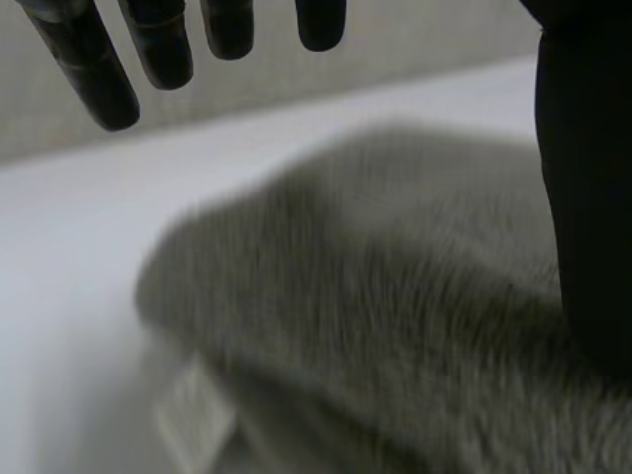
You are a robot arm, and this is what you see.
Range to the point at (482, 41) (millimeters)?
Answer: About 761mm.
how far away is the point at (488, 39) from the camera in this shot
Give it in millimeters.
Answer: About 764mm.
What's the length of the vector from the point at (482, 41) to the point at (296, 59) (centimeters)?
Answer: About 27.2cm.
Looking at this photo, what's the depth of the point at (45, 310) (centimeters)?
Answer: About 42.2cm.
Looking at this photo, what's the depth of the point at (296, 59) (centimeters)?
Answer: About 66.0cm.
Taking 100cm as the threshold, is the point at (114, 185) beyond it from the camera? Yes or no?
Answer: No.
